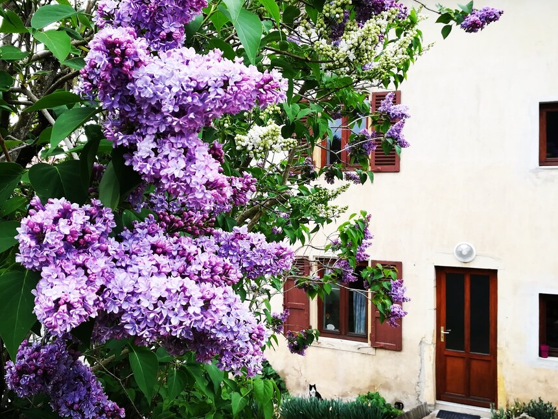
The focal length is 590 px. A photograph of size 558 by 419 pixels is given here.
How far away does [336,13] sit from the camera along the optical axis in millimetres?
2285

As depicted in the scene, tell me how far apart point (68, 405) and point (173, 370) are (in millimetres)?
541

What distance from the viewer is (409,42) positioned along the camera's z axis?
2.84 meters

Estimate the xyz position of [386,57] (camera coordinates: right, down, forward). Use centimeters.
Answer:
(45, -64, 247)

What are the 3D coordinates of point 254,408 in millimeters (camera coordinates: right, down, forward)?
(-133, 1044, 3136)

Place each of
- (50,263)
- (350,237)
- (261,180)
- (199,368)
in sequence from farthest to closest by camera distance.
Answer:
(350,237)
(261,180)
(199,368)
(50,263)

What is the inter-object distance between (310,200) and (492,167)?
214 inches

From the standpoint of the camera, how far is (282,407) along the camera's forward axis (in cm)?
859

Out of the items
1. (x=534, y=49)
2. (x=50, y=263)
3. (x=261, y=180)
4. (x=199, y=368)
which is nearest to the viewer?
(x=50, y=263)

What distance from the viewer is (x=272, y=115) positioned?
2712mm

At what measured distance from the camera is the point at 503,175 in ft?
27.6

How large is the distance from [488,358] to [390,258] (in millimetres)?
1938

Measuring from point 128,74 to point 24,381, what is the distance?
95 centimetres

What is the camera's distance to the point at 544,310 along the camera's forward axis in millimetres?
8303

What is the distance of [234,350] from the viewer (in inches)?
44.6

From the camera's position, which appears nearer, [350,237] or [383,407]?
[350,237]

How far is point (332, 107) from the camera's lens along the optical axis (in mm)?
2909

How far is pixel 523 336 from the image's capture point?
27.3ft

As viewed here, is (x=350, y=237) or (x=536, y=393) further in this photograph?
(x=536, y=393)

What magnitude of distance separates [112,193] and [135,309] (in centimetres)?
22

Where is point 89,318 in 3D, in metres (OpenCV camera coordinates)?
(-0.32, 0.18, 0.99)

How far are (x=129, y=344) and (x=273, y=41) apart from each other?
121 cm

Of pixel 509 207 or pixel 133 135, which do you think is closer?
pixel 133 135
